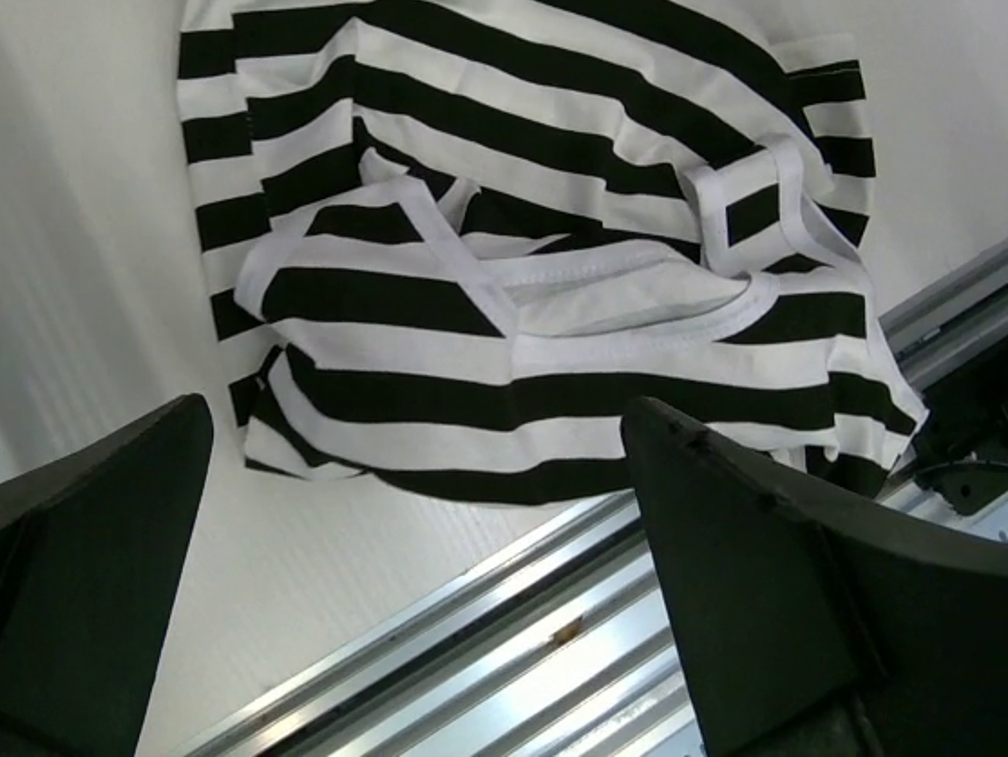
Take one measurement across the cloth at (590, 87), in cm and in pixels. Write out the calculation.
True span ≈ 32.5 cm
Edge pixels: (188, 164), (848, 39)
Span in the image = √((848 − 188)² + (164 − 39)²) = 672 px
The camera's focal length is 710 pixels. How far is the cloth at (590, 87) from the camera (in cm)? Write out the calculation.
Distance from the camera = focal length × true span / span in the image = 710 × 32.5 / 672 = 34.3 cm
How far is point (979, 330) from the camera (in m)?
0.393
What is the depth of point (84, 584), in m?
0.096
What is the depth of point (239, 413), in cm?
31.5
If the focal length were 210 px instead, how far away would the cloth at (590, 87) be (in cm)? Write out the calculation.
Distance from the camera = focal length × true span / span in the image = 210 × 32.5 / 672 = 10.2 cm
